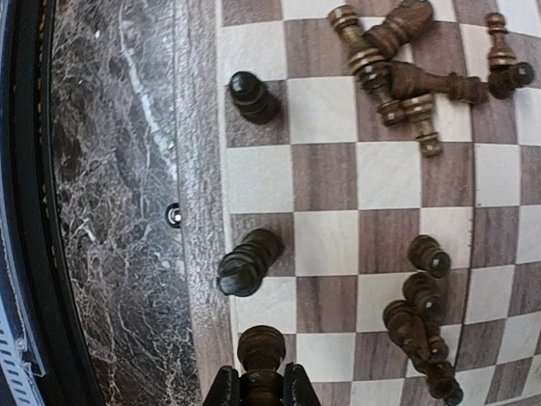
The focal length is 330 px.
* **camera range to pixel x=273, y=43:** 0.144 m
* **depth at pixel x=32, y=95:** 0.187 m
* **depth to pixel x=483, y=169:** 0.137 m
* **pixel x=372, y=3 observed depth:** 0.136 m
* **pixel x=176, y=91 distance from viewpoint:** 0.151 m
* **depth to pixel x=64, y=349:** 0.204 m
* **distance camera to pixel x=525, y=206:** 0.136 m
